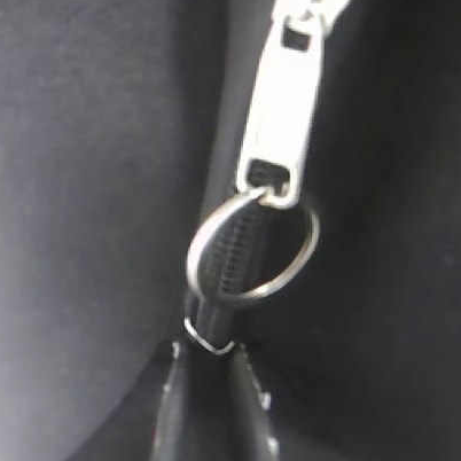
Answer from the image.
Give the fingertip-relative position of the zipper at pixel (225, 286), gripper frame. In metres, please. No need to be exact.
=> 0.00 meters right, 0.03 meters up, 0.00 meters back
